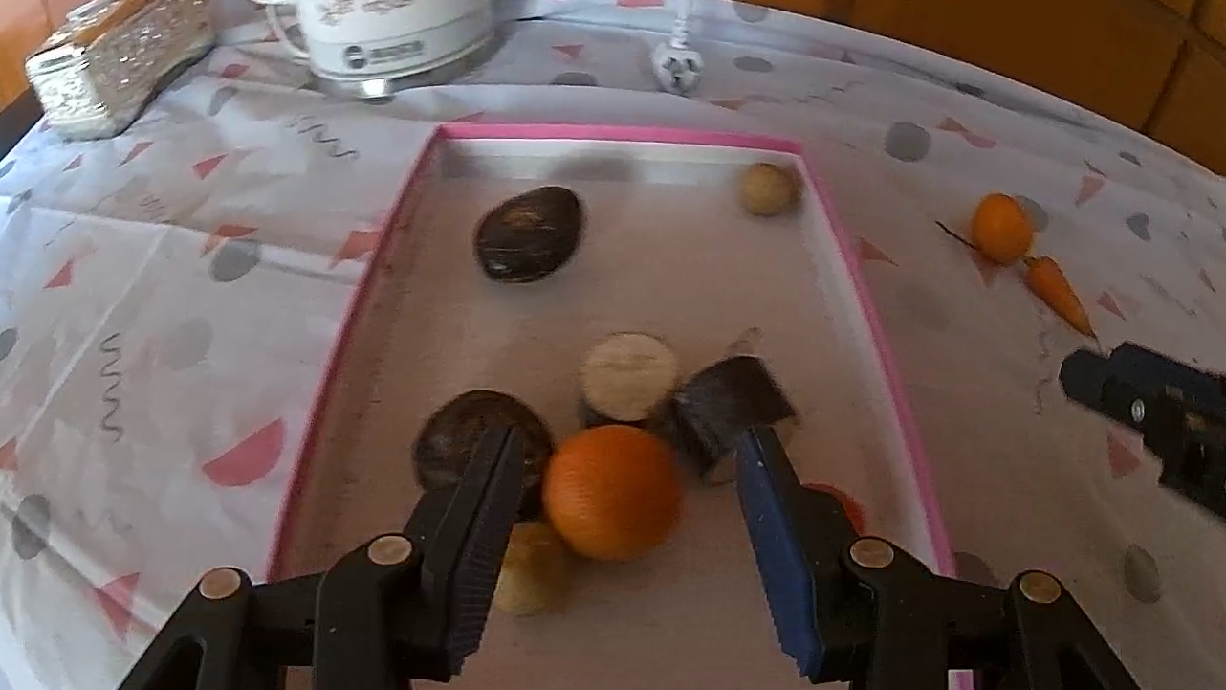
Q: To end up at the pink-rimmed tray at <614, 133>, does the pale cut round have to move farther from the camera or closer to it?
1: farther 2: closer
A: 1
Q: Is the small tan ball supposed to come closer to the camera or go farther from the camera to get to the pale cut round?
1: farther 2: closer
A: 2
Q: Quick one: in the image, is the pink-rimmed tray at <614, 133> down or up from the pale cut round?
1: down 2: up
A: 2
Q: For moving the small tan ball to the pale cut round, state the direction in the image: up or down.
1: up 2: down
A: 2
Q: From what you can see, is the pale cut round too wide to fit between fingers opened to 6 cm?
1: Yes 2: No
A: 2
